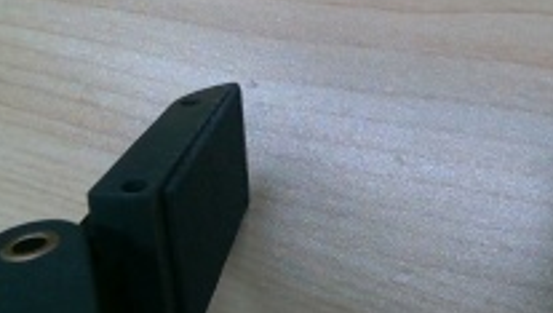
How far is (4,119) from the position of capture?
0.411ft

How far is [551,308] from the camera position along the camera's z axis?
3.76 inches

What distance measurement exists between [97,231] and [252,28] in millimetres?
69

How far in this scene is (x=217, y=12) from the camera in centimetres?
12.9

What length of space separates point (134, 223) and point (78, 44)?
0.07m

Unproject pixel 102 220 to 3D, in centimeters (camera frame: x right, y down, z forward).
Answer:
(-1.9, 0.7, 6.9)

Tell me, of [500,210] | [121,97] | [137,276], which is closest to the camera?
[137,276]

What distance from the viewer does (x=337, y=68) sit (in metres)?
0.12

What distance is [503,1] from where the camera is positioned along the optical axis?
121 millimetres

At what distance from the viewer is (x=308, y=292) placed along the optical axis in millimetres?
103

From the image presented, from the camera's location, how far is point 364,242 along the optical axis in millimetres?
105

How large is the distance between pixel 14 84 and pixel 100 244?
7.2 cm

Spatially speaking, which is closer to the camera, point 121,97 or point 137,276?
point 137,276

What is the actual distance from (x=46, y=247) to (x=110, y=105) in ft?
0.19

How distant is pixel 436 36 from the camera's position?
120mm

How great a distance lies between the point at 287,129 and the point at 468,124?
36 mm

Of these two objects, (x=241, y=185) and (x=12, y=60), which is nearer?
(x=241, y=185)

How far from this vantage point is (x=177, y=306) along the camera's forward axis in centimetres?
7.3

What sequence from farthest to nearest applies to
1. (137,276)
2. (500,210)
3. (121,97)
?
1. (121,97)
2. (500,210)
3. (137,276)

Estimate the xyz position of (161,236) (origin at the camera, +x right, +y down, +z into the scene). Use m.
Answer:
(-0.012, 0.009, 0.069)

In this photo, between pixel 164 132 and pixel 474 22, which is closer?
pixel 164 132

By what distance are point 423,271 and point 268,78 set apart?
0.162ft

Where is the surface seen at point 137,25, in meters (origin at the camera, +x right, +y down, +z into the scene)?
(-0.029, -0.029, 0.131)
